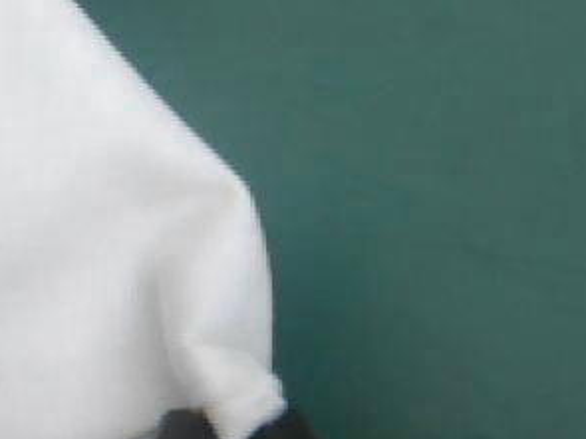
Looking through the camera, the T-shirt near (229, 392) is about 11.7 centimeters away.
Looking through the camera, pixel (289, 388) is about 13.4 centimeters away.
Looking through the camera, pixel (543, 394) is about 13.7 centimeters away.
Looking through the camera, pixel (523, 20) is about 14.0 centimeters away.
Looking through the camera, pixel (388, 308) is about 13.6 centimeters away.
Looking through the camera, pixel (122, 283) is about 12.8 centimeters away.
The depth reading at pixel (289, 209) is 13.6 centimeters.
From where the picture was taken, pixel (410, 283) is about 13.7 centimeters away.
